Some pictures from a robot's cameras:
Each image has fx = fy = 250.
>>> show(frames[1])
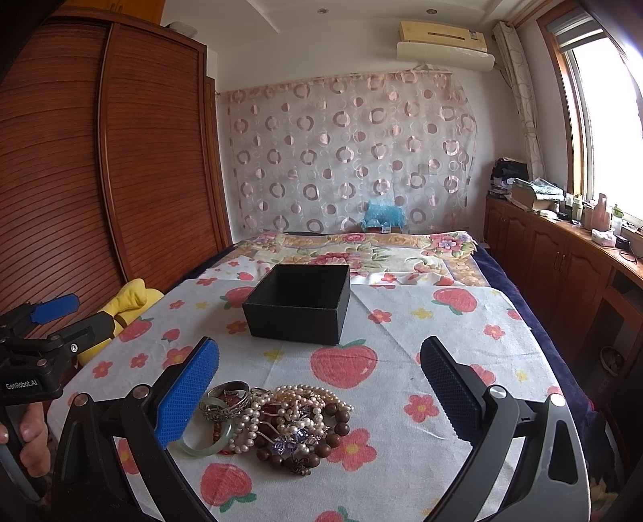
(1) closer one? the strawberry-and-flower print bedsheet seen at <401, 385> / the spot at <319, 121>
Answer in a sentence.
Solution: That's the strawberry-and-flower print bedsheet seen at <401, 385>.
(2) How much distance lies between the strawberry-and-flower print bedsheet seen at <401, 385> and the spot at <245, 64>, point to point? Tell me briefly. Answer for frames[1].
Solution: Best guess: 272 cm.
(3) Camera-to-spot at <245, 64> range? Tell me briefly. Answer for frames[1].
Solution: 170 cm from the camera.
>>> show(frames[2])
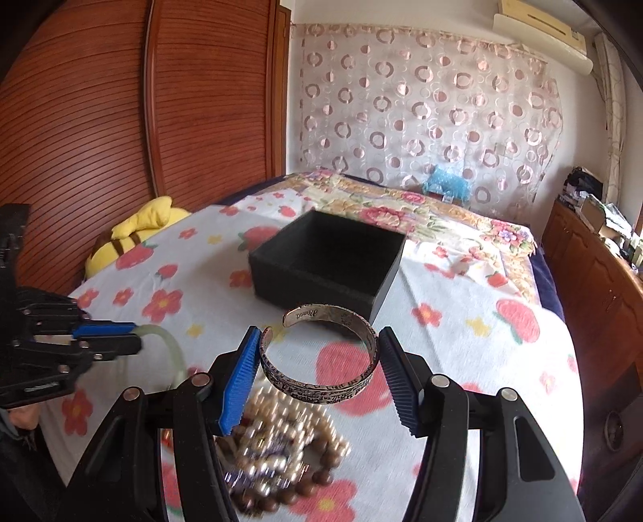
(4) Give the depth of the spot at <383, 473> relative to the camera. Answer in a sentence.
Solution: That's 13 cm.
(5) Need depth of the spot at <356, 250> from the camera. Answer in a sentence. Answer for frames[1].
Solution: The camera is 135 cm from the spot at <356, 250>.
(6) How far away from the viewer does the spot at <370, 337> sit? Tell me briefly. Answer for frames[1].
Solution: 32 cm or so.
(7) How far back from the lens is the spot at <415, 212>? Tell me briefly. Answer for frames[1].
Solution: About 203 cm.
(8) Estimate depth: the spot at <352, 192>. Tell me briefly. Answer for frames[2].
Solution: Estimated at 130 cm.
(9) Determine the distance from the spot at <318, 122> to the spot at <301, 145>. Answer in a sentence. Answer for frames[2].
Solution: I'd say 30 cm.
